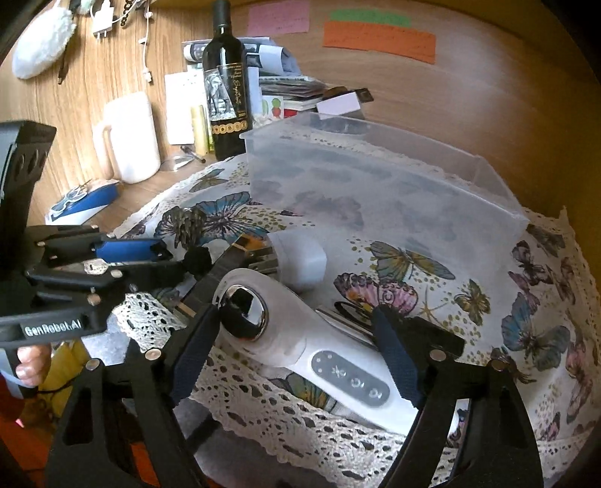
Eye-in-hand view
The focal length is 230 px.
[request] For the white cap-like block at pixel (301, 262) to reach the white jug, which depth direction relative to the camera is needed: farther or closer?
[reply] farther
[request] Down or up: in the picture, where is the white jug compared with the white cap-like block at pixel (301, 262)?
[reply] up
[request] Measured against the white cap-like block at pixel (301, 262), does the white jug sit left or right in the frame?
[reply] left
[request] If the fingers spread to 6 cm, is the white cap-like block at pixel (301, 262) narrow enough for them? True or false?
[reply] true
